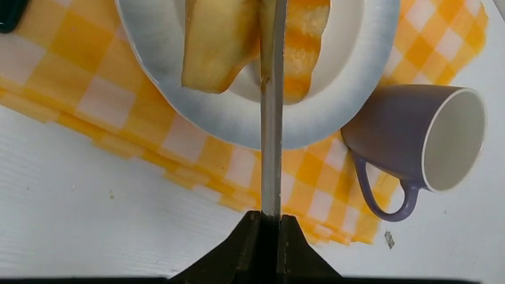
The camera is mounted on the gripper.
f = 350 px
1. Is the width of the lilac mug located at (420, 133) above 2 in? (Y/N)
Y
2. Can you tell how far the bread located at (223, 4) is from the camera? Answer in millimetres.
139 mm
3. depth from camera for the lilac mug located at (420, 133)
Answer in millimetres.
247 mm
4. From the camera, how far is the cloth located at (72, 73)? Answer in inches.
7.7 in
